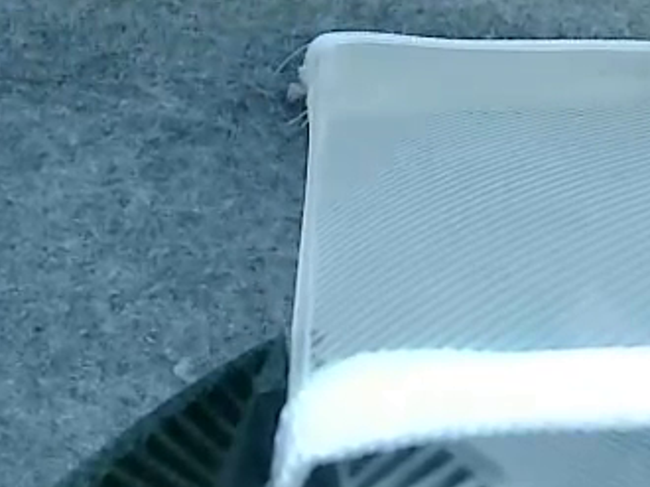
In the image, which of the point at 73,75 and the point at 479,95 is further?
the point at 73,75

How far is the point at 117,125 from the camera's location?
11.75 inches

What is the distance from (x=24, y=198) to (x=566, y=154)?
17.6 centimetres

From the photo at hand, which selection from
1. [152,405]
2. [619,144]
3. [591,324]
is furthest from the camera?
[152,405]

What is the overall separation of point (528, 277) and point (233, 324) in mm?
100

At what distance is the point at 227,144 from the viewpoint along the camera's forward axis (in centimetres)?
29.4

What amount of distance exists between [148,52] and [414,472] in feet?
0.74

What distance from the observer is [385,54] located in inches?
11.05

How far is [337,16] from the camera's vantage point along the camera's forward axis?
0.29m

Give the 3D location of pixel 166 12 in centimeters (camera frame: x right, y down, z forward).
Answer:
(-5.4, -7.8, 30.0)

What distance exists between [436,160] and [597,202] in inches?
1.83

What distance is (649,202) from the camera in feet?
0.83

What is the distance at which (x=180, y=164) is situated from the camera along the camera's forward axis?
29.5cm

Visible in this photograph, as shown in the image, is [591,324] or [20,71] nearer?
[591,324]

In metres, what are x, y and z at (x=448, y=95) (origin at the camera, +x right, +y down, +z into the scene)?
(0.037, -0.045, 0.269)

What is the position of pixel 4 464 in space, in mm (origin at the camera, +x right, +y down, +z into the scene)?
(-105, 72, 291)

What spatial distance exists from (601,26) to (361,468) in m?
0.22

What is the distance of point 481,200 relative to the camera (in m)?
0.25

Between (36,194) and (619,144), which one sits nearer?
(619,144)

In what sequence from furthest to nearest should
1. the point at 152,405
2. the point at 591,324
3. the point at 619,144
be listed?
1. the point at 152,405
2. the point at 619,144
3. the point at 591,324

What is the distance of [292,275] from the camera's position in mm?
287

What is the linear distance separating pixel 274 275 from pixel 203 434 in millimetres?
175

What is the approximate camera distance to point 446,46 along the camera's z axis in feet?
0.92
